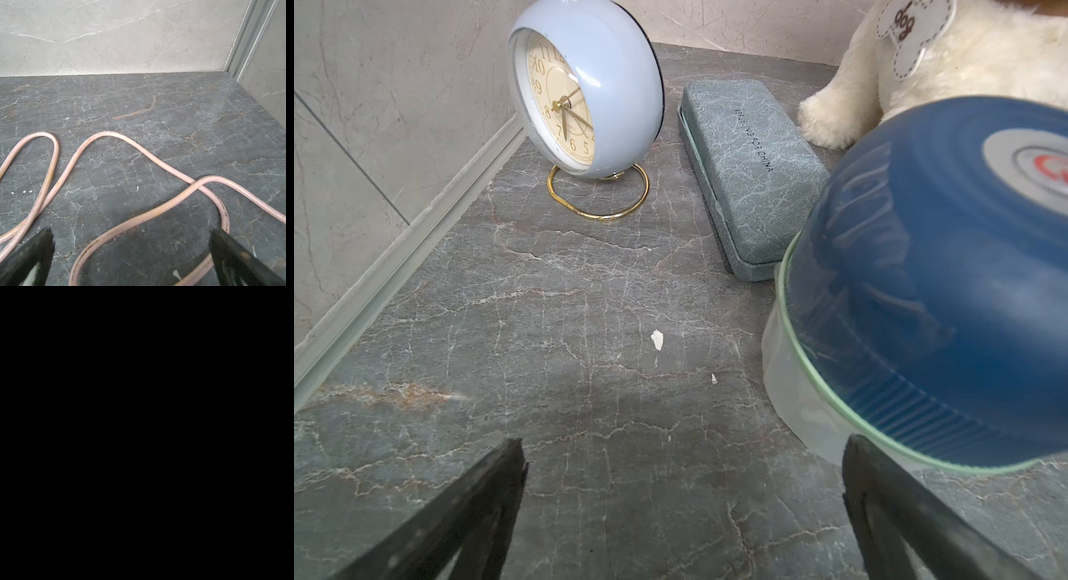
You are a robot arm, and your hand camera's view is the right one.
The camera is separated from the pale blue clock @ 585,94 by 16.2 centimeters.
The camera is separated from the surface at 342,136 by 21.7 centimeters.
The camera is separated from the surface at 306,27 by 18.7 centimeters.
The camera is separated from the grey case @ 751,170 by 19.3 centimeters.
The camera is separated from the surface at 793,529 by 13.0 centimeters.
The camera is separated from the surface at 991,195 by 6.7 centimeters.
